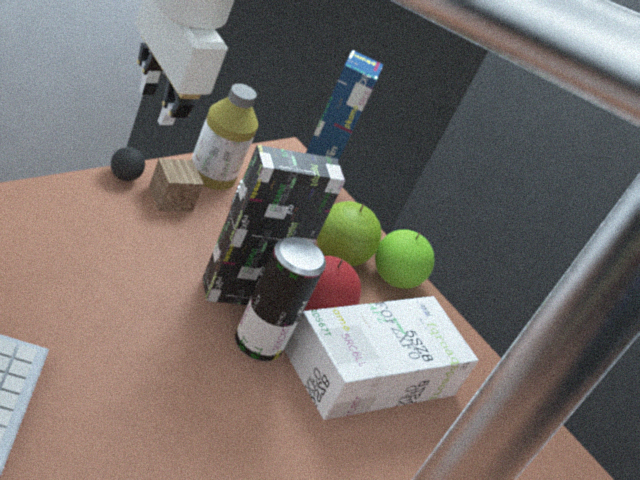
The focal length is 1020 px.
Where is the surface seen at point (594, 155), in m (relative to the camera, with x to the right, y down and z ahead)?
(0.395, -0.122, 1.468)

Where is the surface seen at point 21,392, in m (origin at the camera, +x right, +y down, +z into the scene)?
(-0.262, 0.134, 0.894)

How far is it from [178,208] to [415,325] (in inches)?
12.12

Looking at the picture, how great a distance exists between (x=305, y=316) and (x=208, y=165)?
272 mm

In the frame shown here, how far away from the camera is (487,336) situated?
167.7cm

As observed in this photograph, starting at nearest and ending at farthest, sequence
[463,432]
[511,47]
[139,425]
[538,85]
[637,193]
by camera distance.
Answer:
[637,193]
[511,47]
[463,432]
[139,425]
[538,85]

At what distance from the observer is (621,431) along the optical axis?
4.987 ft

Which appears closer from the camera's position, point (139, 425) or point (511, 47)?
point (511, 47)

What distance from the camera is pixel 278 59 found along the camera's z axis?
305.8cm

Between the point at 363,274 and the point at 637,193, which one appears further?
the point at 363,274

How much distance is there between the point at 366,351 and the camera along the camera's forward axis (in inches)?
40.51

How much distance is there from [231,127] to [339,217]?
163 mm

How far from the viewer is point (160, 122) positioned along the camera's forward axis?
0.993m

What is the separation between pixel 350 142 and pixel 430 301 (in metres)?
1.760

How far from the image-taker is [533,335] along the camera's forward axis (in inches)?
24.43

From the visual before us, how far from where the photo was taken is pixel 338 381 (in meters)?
0.994

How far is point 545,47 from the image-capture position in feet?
1.930
